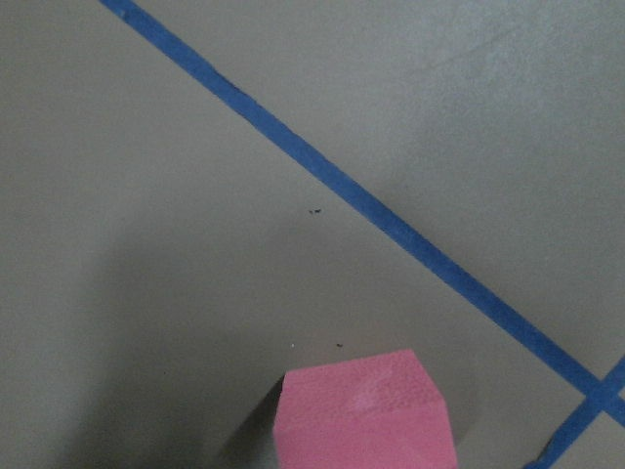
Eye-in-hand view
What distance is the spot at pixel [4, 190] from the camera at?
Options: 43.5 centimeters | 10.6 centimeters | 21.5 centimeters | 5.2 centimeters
21.5 centimeters

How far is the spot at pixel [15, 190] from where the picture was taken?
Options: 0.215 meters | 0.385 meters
0.215 meters

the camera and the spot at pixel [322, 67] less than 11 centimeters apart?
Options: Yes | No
No

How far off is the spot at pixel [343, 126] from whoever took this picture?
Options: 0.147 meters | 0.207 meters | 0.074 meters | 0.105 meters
0.207 meters

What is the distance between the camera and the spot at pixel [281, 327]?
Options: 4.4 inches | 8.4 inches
8.4 inches

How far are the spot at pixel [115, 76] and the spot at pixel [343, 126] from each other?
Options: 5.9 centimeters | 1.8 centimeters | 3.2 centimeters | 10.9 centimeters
10.9 centimeters

